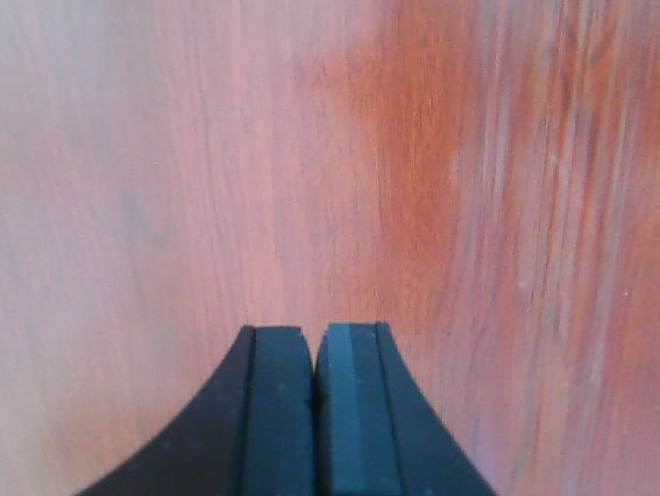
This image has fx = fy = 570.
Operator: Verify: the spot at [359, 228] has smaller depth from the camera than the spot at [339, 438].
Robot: no
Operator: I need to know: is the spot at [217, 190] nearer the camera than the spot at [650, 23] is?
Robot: no
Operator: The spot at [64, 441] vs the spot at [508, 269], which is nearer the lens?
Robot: the spot at [508, 269]
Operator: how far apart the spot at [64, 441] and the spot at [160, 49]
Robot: about 0.228 m
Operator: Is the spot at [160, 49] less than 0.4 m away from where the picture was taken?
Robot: yes
